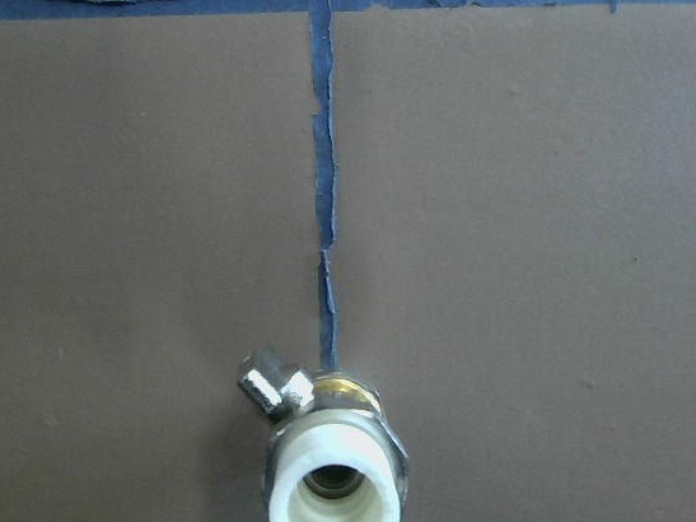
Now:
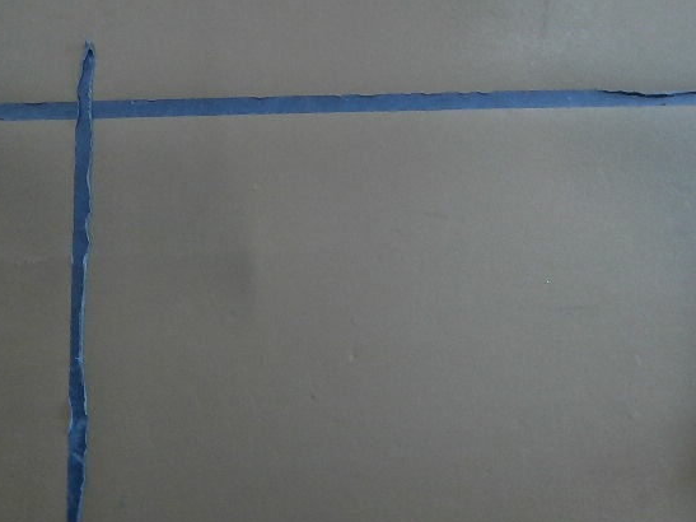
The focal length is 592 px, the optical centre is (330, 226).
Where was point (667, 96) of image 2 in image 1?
[125, 3]
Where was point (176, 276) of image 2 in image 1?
out of view
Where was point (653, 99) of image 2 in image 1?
[106, 8]
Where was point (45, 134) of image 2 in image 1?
out of view
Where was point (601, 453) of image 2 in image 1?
[2, 471]
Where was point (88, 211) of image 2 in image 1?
out of view
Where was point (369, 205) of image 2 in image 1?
out of view
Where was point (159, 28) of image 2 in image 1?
out of view
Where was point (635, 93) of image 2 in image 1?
[81, 0]
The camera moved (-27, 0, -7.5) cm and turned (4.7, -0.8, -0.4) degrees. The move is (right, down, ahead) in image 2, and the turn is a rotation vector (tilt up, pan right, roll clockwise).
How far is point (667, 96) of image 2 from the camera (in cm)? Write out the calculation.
Match in image 1: (125, 3)
Lens distortion: small
With the camera's turn undone = (125, 3) rotated by (-4.7, 0.8, 0.4) degrees = (141, 56)
Shift in x = 141 − 667 = -526 px
Pixels from centre = 141 − 330 = -189 px
Depth = (focal length × move right − pixels from centre × move ahead) ÷ shift = (592 × (-27) − (-189) × (-7.5)) ÷ (-526) = (-15984 − 1417.5) ÷ (-526) = -17401.5 ÷ (-526) = 33.1 cm
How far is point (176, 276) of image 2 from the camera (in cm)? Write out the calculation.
Match in image 1: out of view, so can't triangulate
Depth by eye ≈ 31.4 cm
